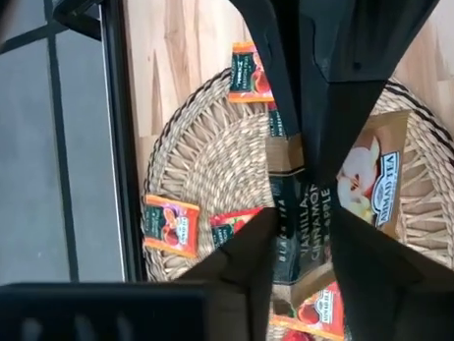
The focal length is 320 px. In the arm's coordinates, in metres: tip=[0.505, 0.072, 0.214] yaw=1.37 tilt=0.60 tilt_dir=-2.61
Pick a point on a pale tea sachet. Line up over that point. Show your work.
Pale tea sachet: pixel (352, 198)
Where the gripper would land: (304, 222)
Offset right in the image ≈ 0.013 m
Offset up in the image ≈ 0.008 m
Image right, in the arm's axes = (cos(yaw), sin(yaw)) = (cos(1.37), sin(1.37)) = (0.199, 0.980)
Image up, in the arm's axes = (-sin(yaw), cos(yaw)) = (-0.980, 0.199)
Move = offset right × image right + offset up × image up = 0.013 × (0.199, 0.980) + 0.008 × (-0.980, 0.199) = (-0.005, 0.014) m
Target = tip + move = (0.505, 0.072) + (-0.005, 0.014) = (0.500, 0.086) m
Distance to move = √((-0.005)² + 0.014²) = 0.015 m
Lined up before the move (within 0.02 m)? 0.015 < 0.02, so yes
